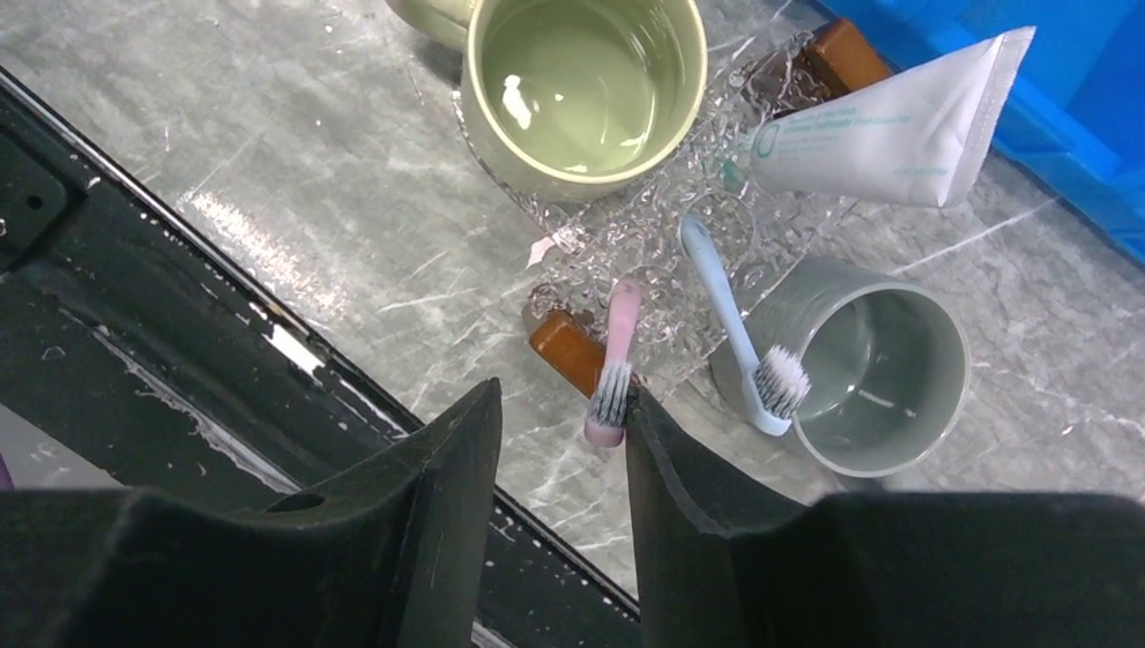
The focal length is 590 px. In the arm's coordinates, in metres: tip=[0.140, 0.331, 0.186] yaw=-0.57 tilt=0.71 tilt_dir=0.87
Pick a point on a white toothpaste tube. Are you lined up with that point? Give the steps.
White toothpaste tube: pixel (878, 137)
Spot straight below the gripper: (543, 326)
Gap right in the picture: about 0.108 m
Gap up in the picture: about 0.072 m
Picture right, in the arm's axes = (cos(yaw), sin(yaw)) = (cos(-0.57), sin(-0.57)) = (0.842, -0.540)
Picture up, in the arm's axes = (-sin(yaw), cos(yaw)) = (0.540, 0.842)
Move = gap right * picture right + gap up * picture up = 0.108 * (0.842, -0.540) + 0.072 * (0.540, 0.842) = (0.130, 0.002) m
New position = tip + move = (0.140, 0.331) + (0.130, 0.002) = (0.270, 0.333) m
Length of the move = sqrt(0.130^2 + 0.002^2) = 0.130 m
Lined up (within 0.02 m)? 0.130 >= 0.02, so no
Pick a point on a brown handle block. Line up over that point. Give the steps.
Brown handle block: pixel (566, 347)
Spot straight below the gripper: (543, 326)
Gap right in the picture: about 0.009 m
Gap up in the picture: about -0.008 m
Picture right, in the arm's axes = (cos(yaw), sin(yaw)) = (cos(-0.57), sin(-0.57)) = (0.842, -0.540)
Picture up, in the arm's axes = (-sin(yaw), cos(yaw)) = (0.540, 0.842)
Move = gap right * picture right + gap up * picture up = 0.009 * (0.842, -0.540) + (-0.008) * (0.540, 0.842) = (0.003, -0.012) m
New position = tip + move = (0.140, 0.331) + (0.003, -0.012) = (0.143, 0.319) m
Length of the move = sqrt(0.003^2 + (-0.012)^2) = 0.012 m
Lined up before moving (within 0.02 m)? 0.012 < 0.02, so yes
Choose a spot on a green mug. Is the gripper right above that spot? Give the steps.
Green mug: pixel (583, 80)
Spot straight below the gripper: (543, 326)
Gap right in the picture: about 0.025 m
Gap up in the picture: about 0.116 m
Picture right, in the arm's axes = (cos(yaw), sin(yaw)) = (cos(-0.57), sin(-0.57)) = (0.842, -0.540)
Picture up, in the arm's axes = (-sin(yaw), cos(yaw)) = (0.540, 0.842)
Move = gap right * picture right + gap up * picture up = 0.025 * (0.842, -0.540) + 0.116 * (0.540, 0.842) = (0.084, 0.084) m
New position = tip + move = (0.140, 0.331) + (0.084, 0.084) = (0.224, 0.415) m
Length of the move = sqrt(0.084^2 + 0.084^2) = 0.119 m
Lined up (within 0.02 m)? 0.119 >= 0.02, so no
